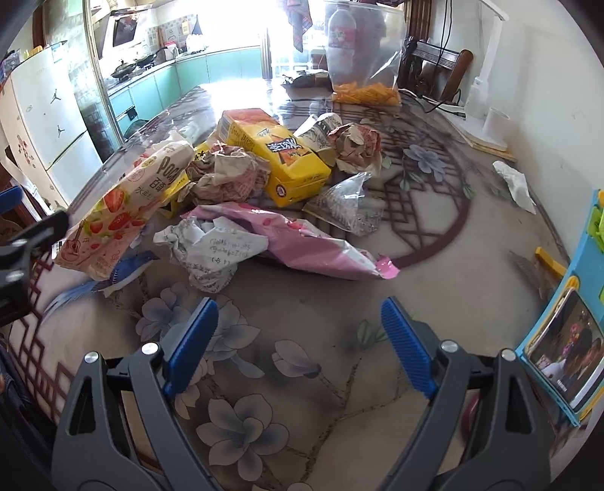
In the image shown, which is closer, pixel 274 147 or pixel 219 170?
pixel 219 170

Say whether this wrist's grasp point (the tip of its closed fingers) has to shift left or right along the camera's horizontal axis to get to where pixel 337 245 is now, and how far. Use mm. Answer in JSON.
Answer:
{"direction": "right", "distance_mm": 22}

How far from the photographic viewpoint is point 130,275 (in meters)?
0.18

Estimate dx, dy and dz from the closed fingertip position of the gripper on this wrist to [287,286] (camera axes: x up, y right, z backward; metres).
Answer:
(-0.003, -0.012, -0.053)

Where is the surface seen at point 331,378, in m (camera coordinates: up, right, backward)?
(-0.097, 0.021, -0.137)

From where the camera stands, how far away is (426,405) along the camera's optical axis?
11.7 centimetres

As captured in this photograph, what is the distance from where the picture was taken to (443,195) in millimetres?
254

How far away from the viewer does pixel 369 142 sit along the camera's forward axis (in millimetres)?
225

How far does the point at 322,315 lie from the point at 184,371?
116 mm

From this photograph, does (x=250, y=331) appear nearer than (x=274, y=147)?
Yes

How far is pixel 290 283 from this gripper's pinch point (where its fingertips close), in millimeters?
56

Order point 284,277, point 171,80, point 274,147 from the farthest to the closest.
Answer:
point 171,80, point 274,147, point 284,277

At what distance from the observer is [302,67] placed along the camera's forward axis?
0.95 metres

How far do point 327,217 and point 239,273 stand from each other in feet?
0.30

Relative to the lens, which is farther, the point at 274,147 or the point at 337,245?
the point at 274,147

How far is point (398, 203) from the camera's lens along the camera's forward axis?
242mm

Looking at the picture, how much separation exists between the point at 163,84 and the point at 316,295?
2.83m

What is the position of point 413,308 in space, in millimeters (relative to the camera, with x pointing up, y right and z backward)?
(-58, 91, -167)

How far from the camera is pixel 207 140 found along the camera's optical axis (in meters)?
0.26

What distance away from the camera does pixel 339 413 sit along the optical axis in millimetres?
120

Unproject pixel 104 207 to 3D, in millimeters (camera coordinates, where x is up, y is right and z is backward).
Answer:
(23, -152, -131)

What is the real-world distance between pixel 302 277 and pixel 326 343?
0.06 meters

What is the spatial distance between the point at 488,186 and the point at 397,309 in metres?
0.33

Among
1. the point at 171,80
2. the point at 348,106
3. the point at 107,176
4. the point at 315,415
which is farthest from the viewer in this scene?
the point at 171,80

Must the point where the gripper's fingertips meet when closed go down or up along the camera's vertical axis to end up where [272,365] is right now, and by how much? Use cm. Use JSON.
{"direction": "down", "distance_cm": 5.3}

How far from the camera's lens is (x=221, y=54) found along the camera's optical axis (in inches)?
72.98

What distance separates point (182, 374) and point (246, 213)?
0.11m
